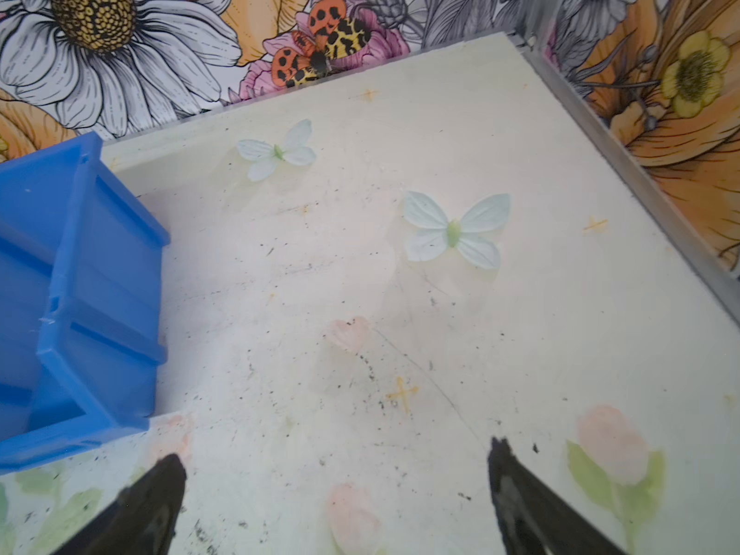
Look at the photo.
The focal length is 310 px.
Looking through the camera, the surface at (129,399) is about 21.7 cm away.
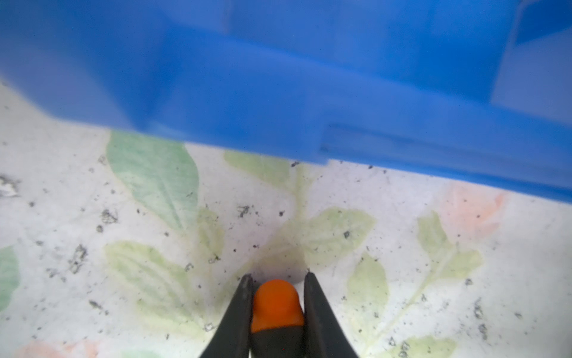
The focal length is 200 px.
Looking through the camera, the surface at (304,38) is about 8.1 cm away.
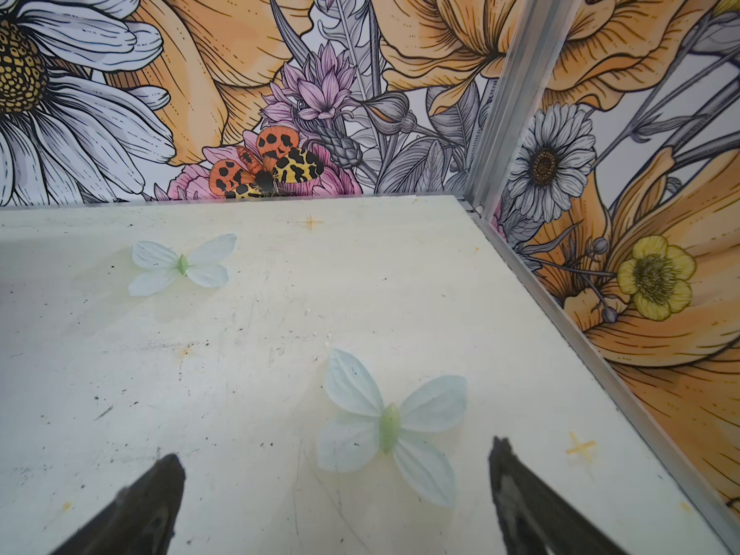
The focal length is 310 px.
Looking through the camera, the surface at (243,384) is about 20.4 cm away.
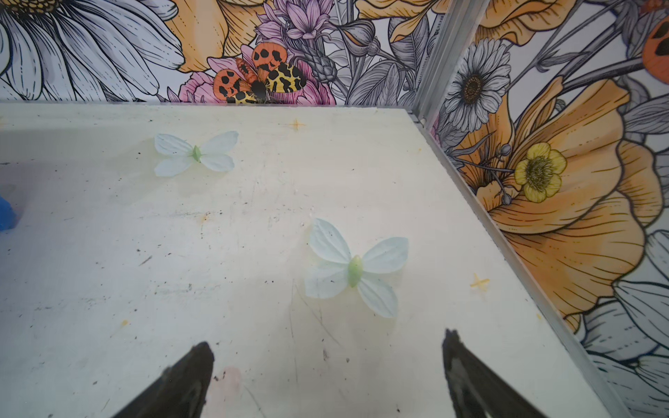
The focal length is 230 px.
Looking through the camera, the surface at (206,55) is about 35.0 cm away.
